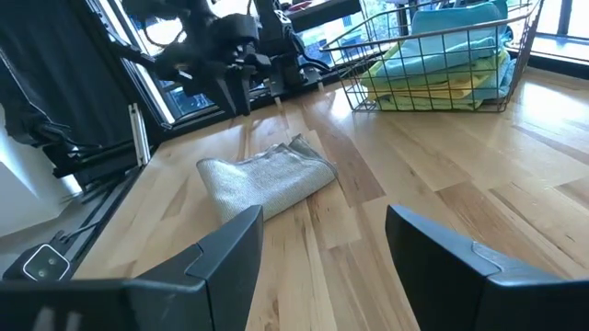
1. how about pixel x=89, y=146, is it farther than 15 in from the camera
Yes.
2. Depth of pixel x=379, y=187 from the viewer? Report lengths in inches. Round it.
That's 14 in.
3. Check whether the distance from the camera to pixel x=364, y=157 is below 9 in.
No.
4. How far off is pixel x=300, y=78 from whoever took this picture? Report lengths in inches. Round it.
Around 28 in.
5. Now determine: pixel x=309, y=167 or pixel x=78, y=214, which is farther from the camera?
The more distant is pixel x=78, y=214.
